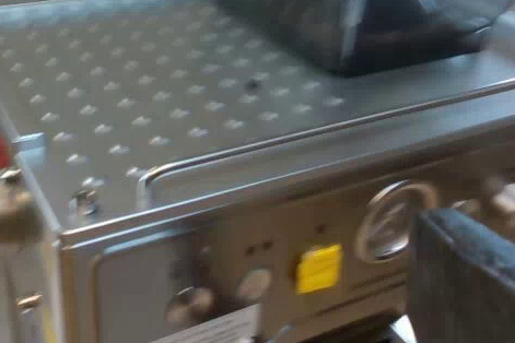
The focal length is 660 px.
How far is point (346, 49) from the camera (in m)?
0.323
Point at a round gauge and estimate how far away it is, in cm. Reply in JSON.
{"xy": [389, 223], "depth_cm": 29.5}
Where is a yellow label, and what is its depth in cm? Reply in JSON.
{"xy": [318, 269], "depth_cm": 28.1}
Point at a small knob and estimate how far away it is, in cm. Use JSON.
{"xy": [192, 304], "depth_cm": 26.0}
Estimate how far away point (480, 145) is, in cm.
29.7
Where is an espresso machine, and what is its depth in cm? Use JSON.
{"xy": [143, 114], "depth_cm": 29.3}
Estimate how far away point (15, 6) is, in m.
0.386
